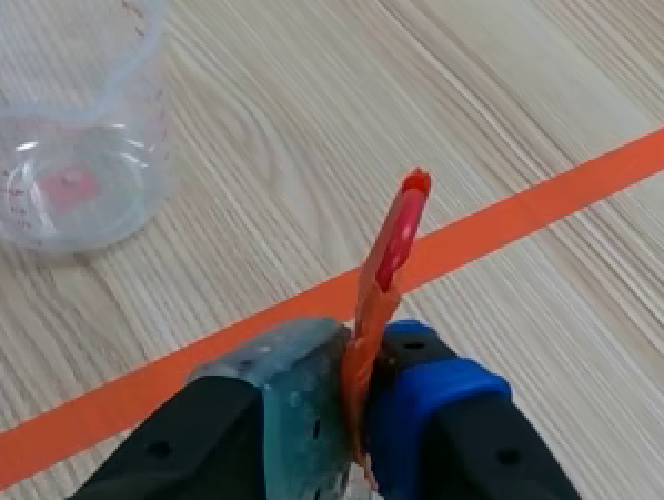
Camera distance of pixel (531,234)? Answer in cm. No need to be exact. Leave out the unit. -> 35
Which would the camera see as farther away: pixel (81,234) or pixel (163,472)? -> pixel (81,234)
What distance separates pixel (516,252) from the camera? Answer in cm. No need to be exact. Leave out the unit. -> 35
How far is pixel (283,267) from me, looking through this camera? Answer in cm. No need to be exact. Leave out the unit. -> 35
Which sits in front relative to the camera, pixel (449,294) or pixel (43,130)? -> pixel (43,130)
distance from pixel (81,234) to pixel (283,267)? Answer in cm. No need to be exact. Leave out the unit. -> 8
